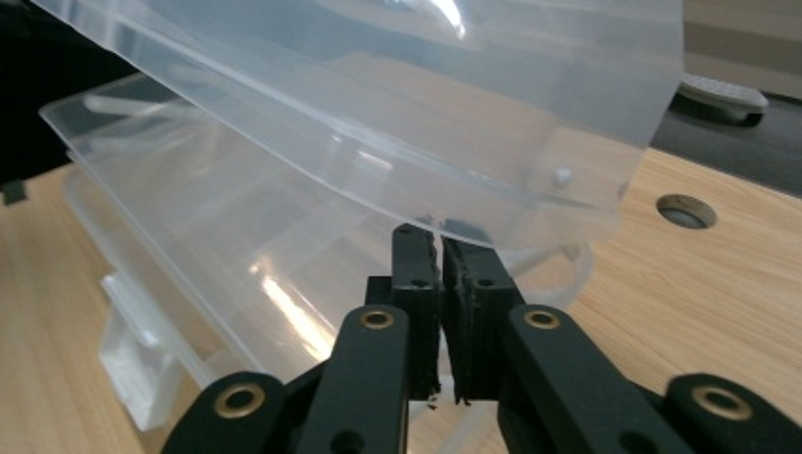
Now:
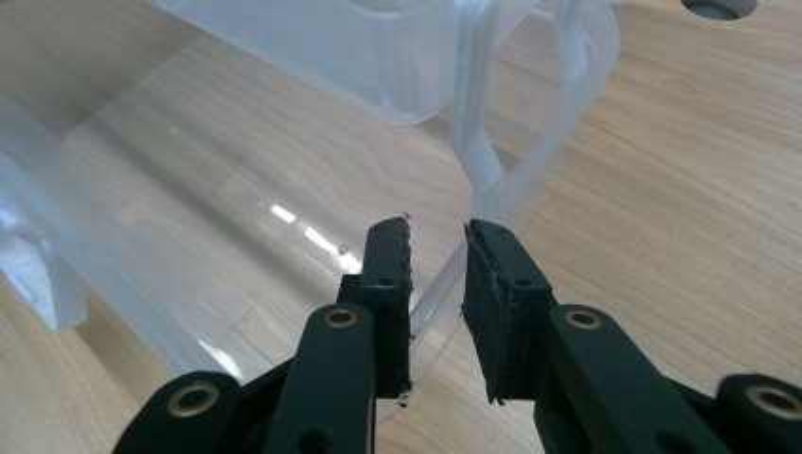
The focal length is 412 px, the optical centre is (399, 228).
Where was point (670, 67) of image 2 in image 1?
[649, 262]
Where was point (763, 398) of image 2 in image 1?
on the gripper
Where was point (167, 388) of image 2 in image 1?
on the gripper
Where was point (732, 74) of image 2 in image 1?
[699, 275]
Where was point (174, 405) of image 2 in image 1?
on the gripper
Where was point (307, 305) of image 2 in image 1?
hidden
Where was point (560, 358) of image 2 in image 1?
on the gripper
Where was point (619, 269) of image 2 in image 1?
hidden
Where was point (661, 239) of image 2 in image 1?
hidden
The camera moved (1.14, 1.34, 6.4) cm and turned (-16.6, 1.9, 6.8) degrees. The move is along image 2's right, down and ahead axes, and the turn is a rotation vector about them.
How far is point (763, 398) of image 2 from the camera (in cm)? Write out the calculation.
In image 1: it moves with the camera, so can't triangulate
Depth by eye ≈ 5.7 cm
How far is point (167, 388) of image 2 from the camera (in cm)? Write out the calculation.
In image 1: it moves with the camera, so can't triangulate
Depth by eye ≈ 5.8 cm
